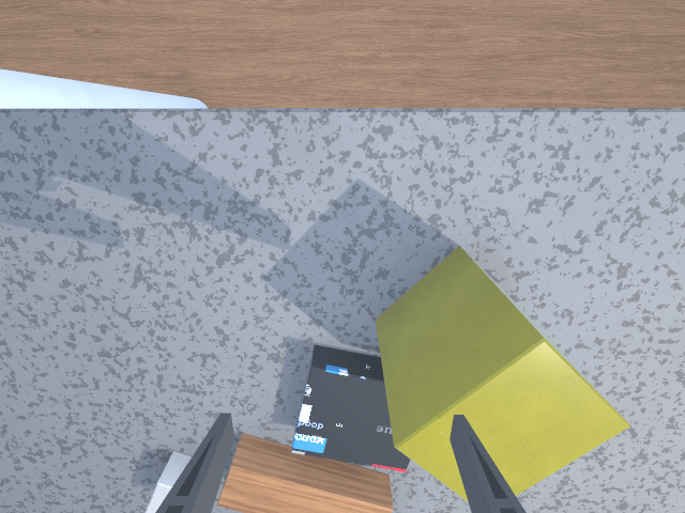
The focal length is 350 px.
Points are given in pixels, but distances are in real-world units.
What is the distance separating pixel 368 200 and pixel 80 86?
49.4cm

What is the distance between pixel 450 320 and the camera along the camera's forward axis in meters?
0.162

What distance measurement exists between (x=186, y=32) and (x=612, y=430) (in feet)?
3.309

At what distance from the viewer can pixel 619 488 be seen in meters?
0.274

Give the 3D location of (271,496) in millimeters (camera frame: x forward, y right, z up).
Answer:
(242, -49, -164)

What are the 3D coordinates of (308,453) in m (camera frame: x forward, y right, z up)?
(0.231, -0.022, -0.129)

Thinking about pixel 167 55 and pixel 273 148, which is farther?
pixel 167 55

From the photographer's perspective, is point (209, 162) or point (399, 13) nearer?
point (209, 162)

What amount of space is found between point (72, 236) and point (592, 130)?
0.952 ft

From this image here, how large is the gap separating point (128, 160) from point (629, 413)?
1.173ft

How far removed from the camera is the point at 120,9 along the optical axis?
80.1 centimetres

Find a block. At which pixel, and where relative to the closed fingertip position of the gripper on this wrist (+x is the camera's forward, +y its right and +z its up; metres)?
(300, 482), offset (0.118, -0.028, -0.095)

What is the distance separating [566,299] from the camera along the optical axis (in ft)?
0.710

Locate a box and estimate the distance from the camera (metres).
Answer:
[484,379], 0.124 metres

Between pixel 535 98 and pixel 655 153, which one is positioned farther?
pixel 535 98

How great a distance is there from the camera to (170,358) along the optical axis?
235 millimetres

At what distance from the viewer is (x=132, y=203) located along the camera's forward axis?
19.8 centimetres

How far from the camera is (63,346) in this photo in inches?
9.14

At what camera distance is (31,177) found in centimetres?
19.3
